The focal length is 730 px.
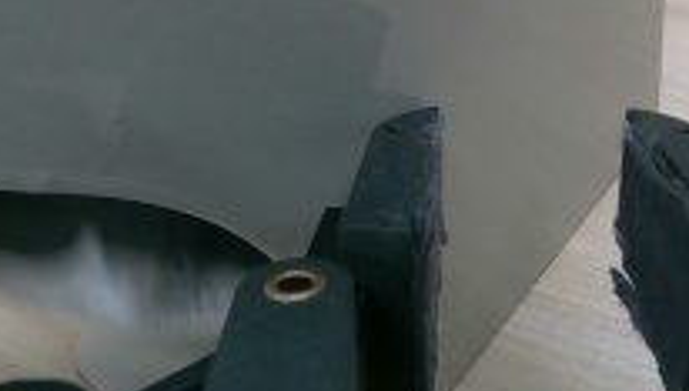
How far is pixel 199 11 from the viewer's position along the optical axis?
0.245ft

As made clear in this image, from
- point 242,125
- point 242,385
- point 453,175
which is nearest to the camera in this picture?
point 242,385

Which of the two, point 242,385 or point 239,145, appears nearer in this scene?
point 242,385

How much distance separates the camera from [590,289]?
0.532ft

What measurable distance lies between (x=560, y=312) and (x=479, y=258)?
3.2 centimetres

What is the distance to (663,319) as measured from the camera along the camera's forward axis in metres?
0.083

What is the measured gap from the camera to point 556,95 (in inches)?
5.95

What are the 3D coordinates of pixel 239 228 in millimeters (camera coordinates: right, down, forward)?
(-11, 4, 86)

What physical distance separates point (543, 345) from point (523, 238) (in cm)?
2.3

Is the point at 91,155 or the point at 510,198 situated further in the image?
the point at 510,198

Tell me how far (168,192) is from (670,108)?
157mm

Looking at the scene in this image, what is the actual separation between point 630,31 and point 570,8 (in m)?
0.032

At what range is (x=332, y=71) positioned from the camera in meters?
0.088

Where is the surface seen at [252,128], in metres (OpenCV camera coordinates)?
(-0.010, -0.008, 0.083)

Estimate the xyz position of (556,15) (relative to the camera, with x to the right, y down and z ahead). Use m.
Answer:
(0.042, -0.036, 0.137)

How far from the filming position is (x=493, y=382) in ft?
0.510

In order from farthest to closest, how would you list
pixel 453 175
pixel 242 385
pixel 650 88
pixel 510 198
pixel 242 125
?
pixel 650 88, pixel 510 198, pixel 453 175, pixel 242 125, pixel 242 385

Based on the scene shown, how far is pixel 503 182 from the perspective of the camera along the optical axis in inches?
5.55

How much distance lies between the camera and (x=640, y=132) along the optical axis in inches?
3.65

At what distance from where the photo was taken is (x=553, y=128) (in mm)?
154

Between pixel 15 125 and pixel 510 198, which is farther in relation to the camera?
pixel 510 198

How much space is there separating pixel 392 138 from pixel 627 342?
0.090m
